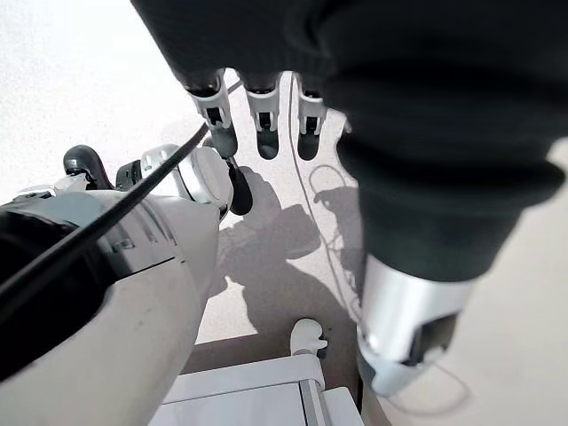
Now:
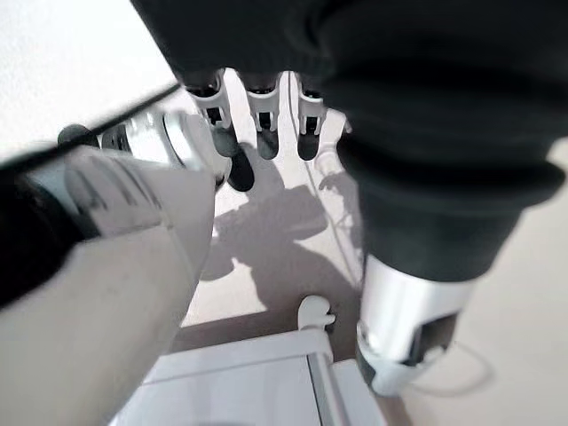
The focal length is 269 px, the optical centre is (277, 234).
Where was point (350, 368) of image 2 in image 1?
[341, 395]
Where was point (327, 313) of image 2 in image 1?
[320, 338]
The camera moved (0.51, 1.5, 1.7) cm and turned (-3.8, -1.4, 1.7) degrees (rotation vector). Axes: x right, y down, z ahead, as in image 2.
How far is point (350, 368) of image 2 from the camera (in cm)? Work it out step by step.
In image 1: (341, 395)
Lens distortion: small
Corrected for the turn = (341, 395) rotated by (3.8, 1.4, -1.7) degrees = (350, 371)
Disparity in y = 371 − 368 = 3 px, too small to triangulate
Depth by eye ≈ 65.7 cm
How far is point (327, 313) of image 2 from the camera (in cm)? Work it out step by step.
In image 1: (320, 338)
Lens distortion: small
Corrected for the turn = (320, 338) rotated by (3.8, 1.4, -1.7) degrees = (328, 317)
Disparity in y = 317 − 313 = 4 px, too small to triangulate
Depth by eye ≈ 80.5 cm
